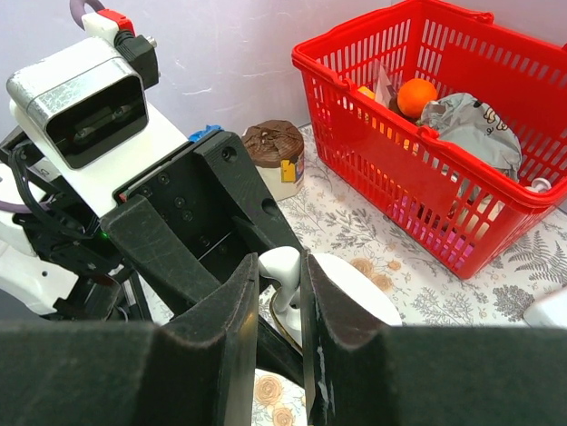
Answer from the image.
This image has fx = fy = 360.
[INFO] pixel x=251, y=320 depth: 8.8cm.
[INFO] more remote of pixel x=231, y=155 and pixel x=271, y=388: Pixel x=271, y=388.
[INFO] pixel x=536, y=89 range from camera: 57.8cm.
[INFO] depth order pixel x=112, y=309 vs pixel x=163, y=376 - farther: Pixel x=112, y=309.
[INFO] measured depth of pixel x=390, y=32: 68.8cm.
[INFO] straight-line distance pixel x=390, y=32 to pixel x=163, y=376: 78.0cm.
